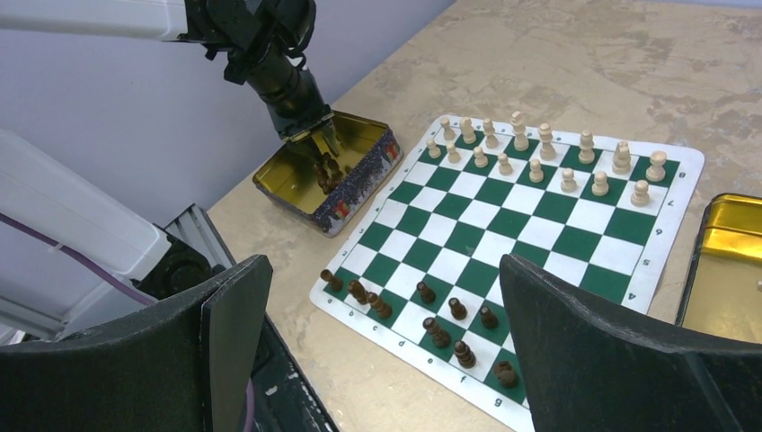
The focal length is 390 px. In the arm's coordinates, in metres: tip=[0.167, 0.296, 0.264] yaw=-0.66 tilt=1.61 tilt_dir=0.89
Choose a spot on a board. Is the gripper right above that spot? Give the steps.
Board: pixel (456, 215)
Going straight down, the gripper lands at: (502, 423)
Gap right in the picture: about -0.011 m
Gap up in the picture: about 0.229 m
Picture right, in the arm's axes = (cos(yaw), sin(yaw)) = (cos(-0.66), sin(-0.66)) = (0.790, -0.613)
Picture up, in the arm's axes = (-sin(yaw), cos(yaw)) = (0.613, 0.790)
Move = gap right * picture right + gap up * picture up = -0.011 * (0.790, -0.613) + 0.229 * (0.613, 0.790) = (0.132, 0.188) m
New position = tip + move = (0.167, 0.296) + (0.132, 0.188) = (0.299, 0.484) m
Length of the move = sqrt(0.132^2 + 0.188^2) = 0.230 m
Lined up (within 0.02 m)? 0.230 >= 0.02, so no
